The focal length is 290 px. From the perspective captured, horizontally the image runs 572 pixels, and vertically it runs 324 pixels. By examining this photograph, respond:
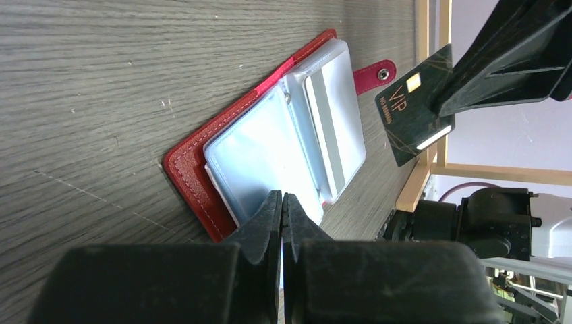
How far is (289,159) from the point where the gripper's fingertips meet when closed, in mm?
25

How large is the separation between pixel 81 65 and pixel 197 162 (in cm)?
5.0

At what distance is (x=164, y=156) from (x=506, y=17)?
0.21 metres

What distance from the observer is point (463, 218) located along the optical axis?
1.268 ft

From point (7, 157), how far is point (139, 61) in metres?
0.05

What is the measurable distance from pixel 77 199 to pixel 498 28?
235mm

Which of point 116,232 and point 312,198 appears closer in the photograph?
point 116,232

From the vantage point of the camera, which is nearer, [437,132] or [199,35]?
[199,35]

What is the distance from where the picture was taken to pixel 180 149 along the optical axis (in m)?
0.11

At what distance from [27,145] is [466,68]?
8.73 inches

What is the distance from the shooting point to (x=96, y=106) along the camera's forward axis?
88 millimetres

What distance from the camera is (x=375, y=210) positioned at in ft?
1.07

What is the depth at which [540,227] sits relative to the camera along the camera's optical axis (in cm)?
32.4

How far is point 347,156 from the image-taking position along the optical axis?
0.21m

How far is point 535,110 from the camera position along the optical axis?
554 millimetres

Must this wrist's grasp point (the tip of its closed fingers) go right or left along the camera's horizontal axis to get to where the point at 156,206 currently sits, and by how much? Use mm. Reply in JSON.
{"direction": "left", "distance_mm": 45}

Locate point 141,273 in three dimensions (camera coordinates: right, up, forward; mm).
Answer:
(-16, -12, 32)

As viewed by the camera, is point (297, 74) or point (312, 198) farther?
point (312, 198)

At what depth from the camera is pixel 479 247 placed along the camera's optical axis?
0.35 m

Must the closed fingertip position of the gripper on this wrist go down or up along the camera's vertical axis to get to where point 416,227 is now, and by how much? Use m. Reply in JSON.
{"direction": "down", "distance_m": 0.072}

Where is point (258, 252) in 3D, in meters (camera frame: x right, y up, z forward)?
(-0.007, -0.022, 0.074)

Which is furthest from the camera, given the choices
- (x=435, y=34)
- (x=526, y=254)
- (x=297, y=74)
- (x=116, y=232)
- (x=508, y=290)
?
(x=508, y=290)

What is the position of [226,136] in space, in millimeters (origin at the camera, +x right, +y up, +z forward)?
(-25, 12, 126)

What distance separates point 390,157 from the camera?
0.36m

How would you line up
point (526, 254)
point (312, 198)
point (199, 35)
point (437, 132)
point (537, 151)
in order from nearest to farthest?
point (199, 35) → point (312, 198) → point (437, 132) → point (526, 254) → point (537, 151)

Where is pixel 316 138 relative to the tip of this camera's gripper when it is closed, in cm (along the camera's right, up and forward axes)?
(2.1, 3.3, 2.6)

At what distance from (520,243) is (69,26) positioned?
1.445 feet
